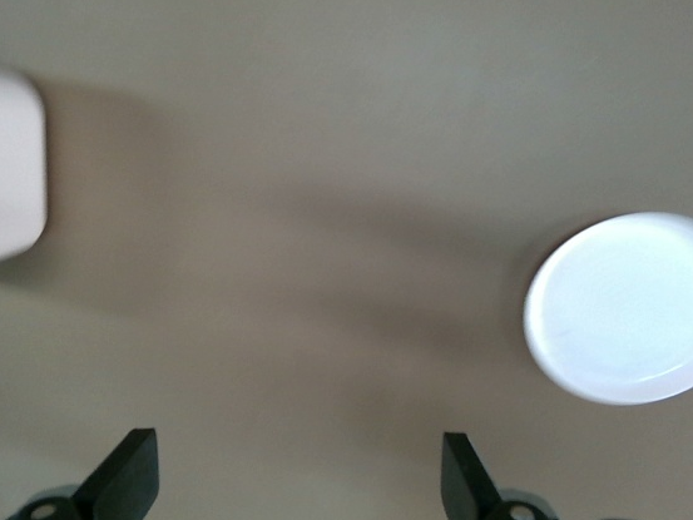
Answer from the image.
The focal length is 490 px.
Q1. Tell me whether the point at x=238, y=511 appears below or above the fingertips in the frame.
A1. below

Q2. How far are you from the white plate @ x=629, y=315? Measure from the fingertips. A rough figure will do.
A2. 42 cm

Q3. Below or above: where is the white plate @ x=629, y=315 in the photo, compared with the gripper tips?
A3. above

